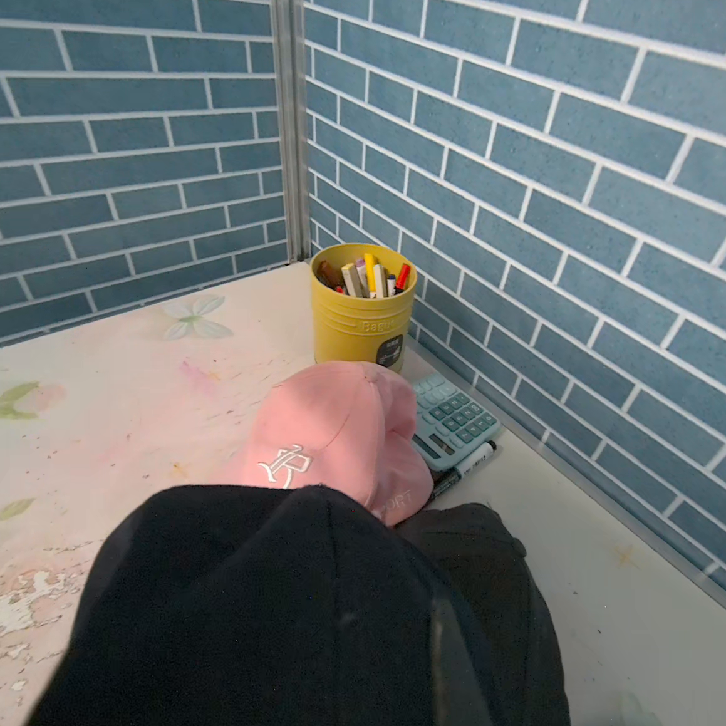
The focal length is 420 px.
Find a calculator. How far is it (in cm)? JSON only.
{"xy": [455, 425], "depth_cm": 51.2}
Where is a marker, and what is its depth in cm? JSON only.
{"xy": [455, 475], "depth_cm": 47.2}
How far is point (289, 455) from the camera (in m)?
0.382
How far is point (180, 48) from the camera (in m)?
0.549
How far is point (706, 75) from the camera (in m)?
0.314
